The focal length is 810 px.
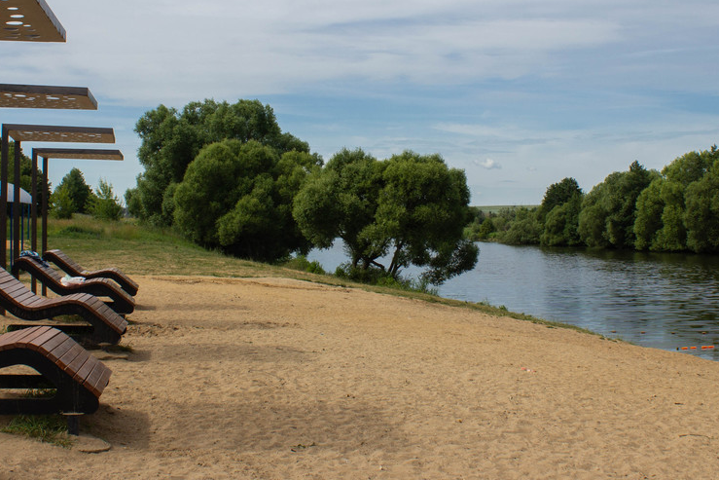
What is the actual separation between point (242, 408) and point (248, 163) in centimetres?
3963

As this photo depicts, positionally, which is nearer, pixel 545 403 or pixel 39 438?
pixel 39 438

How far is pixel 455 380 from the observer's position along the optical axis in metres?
8.53

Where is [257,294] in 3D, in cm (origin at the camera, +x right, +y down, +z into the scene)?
(-210, 110, 1670)

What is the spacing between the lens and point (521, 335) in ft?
46.8

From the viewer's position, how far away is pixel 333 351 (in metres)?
9.84

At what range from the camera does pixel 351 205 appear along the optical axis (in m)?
38.5

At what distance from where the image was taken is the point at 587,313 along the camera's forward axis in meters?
28.4

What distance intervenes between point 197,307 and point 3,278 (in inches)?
188

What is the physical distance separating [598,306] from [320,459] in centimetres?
2695

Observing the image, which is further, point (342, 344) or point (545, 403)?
point (342, 344)

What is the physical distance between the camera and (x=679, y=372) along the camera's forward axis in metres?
10.9

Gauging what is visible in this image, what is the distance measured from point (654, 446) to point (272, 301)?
9.82 metres

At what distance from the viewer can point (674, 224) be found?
7331 centimetres

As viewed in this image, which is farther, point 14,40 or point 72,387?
point 14,40

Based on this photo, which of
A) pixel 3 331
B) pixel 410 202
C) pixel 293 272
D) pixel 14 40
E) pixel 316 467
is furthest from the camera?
pixel 410 202

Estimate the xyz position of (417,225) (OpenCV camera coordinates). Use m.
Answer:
(2.65, -0.70, 37.02)

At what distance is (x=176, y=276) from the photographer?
19522mm

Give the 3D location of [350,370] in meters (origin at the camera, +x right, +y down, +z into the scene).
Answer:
(-0.10, 1.37, 8.70)

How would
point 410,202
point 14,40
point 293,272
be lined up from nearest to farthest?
point 14,40, point 293,272, point 410,202

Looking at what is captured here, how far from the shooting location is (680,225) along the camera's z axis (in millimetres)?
73390

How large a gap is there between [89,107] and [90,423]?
20.6 feet

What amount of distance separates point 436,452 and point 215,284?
12.9 m
